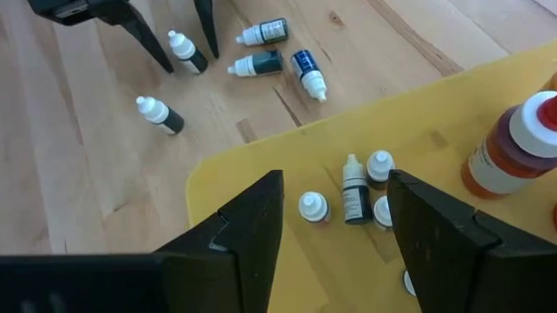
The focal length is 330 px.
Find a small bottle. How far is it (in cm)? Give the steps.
Position in the image: (159, 114)
Endpoints: (137, 98), (180, 129)
Span in pixels = sqrt((180 - 137)^2 + (129 - 98)^2) = 53 px
Actual span: about 4.4 cm
Distance from the camera = focal length * actual span / span in pixels = 330 * 4.4 / 53 = 27.4 cm
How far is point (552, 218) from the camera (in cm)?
20.8
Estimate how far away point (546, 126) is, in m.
0.136
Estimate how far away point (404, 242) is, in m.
0.099
